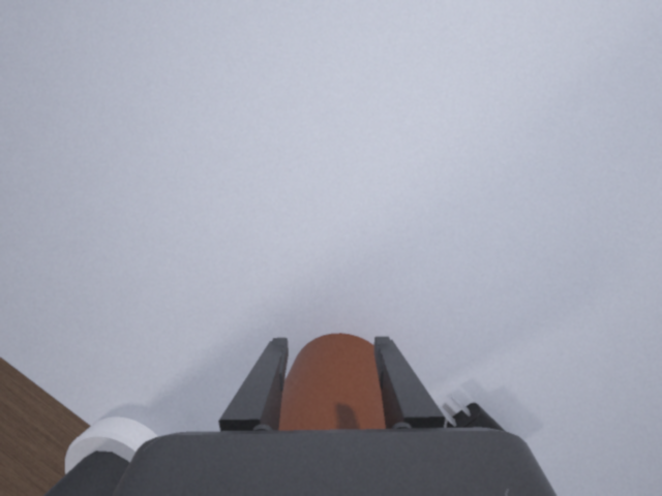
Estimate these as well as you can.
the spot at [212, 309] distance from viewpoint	26.8 cm
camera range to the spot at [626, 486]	24.6 cm
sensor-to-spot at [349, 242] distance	24.2 cm
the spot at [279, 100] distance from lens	23.1 cm
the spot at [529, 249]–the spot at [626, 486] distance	18.7 cm
